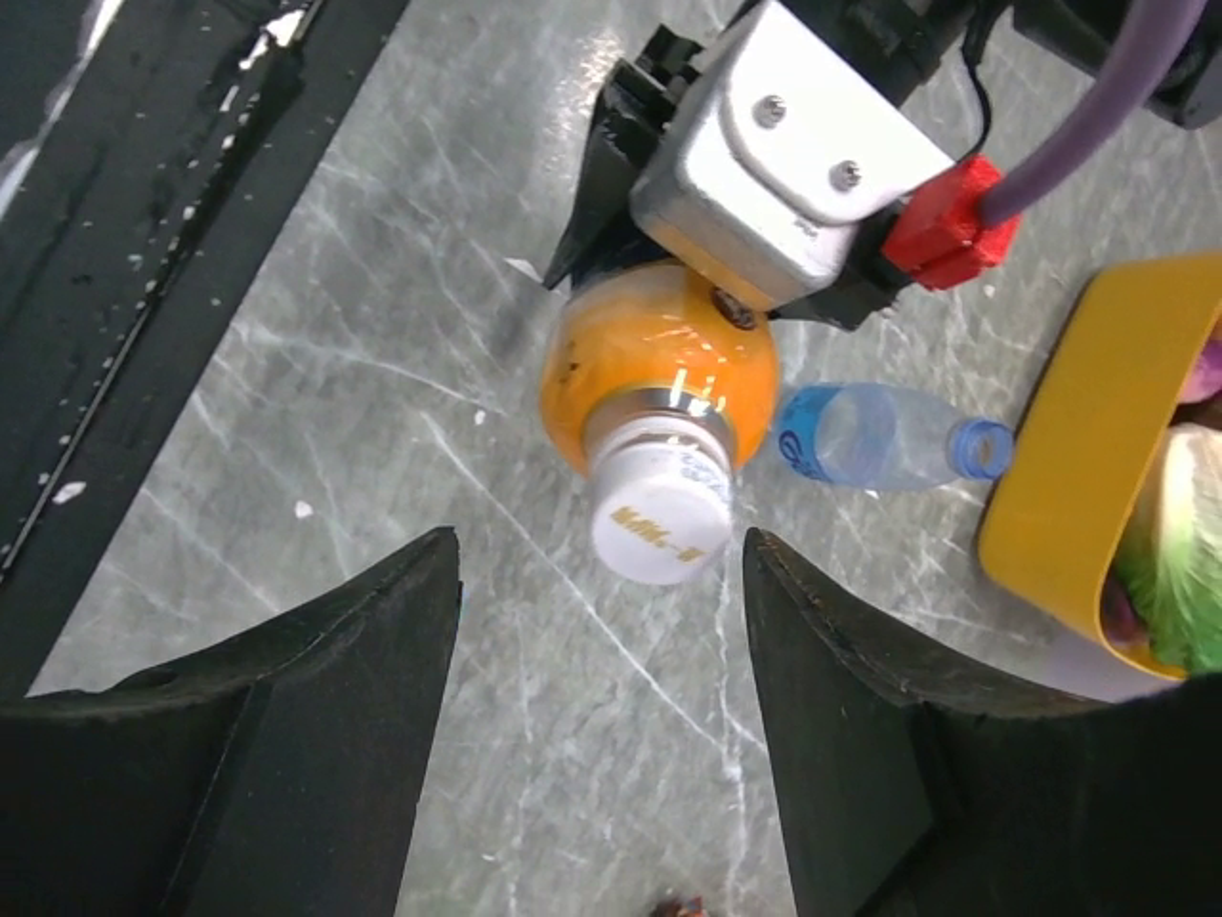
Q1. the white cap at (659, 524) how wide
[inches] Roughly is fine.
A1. My estimate is 1 in.

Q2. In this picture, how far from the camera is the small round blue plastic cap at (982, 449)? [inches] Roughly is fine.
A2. About 15 in from the camera.

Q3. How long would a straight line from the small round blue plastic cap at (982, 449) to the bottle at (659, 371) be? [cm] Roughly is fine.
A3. Approximately 27 cm.

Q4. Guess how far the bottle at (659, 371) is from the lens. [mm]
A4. I'd say 169 mm.

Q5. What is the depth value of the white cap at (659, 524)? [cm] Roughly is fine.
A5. Estimated at 15 cm.

